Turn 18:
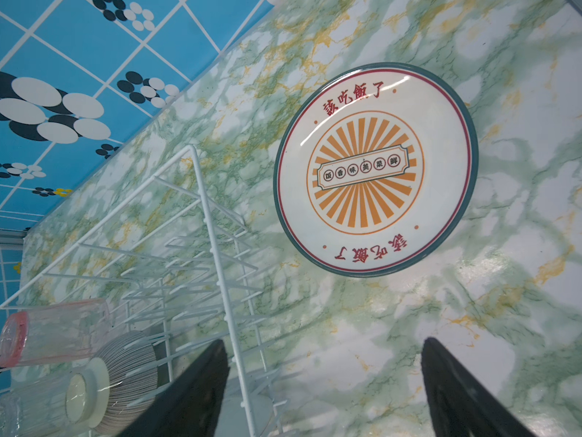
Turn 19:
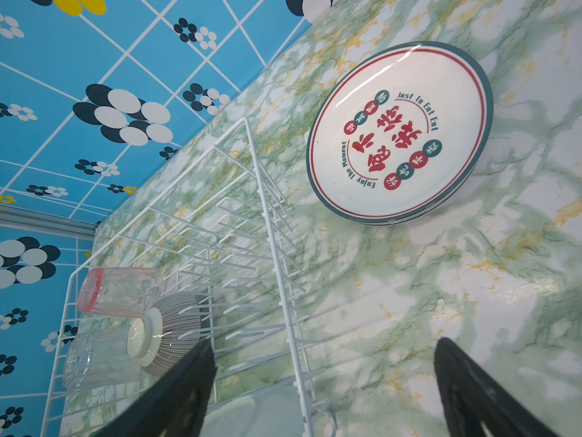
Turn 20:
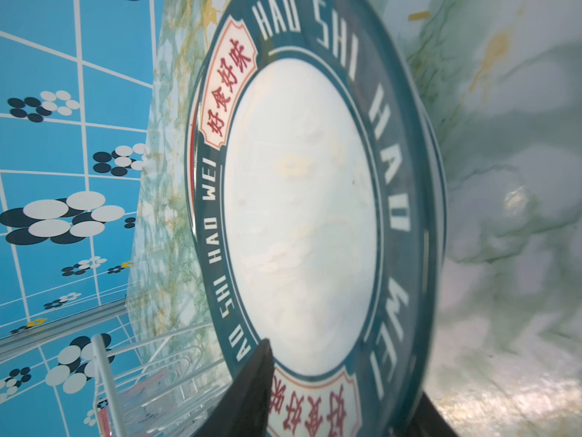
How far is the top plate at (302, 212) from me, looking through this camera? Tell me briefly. Maybe 6 inches.
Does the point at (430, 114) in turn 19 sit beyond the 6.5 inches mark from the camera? Yep.
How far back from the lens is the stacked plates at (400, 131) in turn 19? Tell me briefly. Looks like 10 inches.
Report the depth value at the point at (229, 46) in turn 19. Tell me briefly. Roughly 20 inches.
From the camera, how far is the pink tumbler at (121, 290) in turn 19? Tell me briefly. It's about 17 inches away.
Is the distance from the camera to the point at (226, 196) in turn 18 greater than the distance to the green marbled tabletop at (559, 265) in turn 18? Yep.
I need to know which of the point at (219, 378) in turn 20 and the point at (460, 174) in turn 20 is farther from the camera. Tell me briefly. I think the point at (219, 378) in turn 20.
